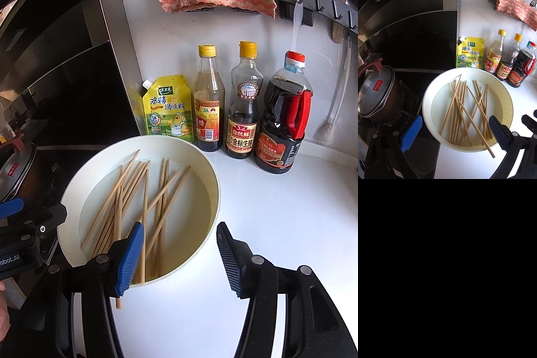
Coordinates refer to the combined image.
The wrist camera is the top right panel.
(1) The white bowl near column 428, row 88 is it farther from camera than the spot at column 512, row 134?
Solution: Yep
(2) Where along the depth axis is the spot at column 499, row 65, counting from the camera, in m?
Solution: ~0.340 metres
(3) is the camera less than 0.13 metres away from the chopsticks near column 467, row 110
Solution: Nope
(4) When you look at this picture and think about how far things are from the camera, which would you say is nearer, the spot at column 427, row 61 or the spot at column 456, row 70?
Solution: The spot at column 456, row 70
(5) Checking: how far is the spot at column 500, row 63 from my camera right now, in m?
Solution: ~0.331 metres
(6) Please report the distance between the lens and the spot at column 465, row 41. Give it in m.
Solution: ~0.338 metres
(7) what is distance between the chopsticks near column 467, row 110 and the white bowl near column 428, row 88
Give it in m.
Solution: ~0.147 metres
